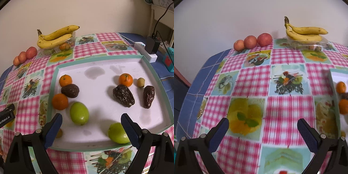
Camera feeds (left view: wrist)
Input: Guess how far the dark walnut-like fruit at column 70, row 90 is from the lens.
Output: Estimated at 18.4 centimeters.
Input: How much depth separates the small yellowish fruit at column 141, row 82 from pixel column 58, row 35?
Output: Estimated 14.2 centimeters.
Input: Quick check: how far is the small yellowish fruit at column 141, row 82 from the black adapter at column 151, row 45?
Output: My estimate is 17.2 centimeters.
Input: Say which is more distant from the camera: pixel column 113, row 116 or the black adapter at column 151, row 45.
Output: The farther one is the black adapter at column 151, row 45.
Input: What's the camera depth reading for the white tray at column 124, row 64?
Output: Roughly 23.9 centimeters.
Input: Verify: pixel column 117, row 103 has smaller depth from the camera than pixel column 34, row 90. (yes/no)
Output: Yes
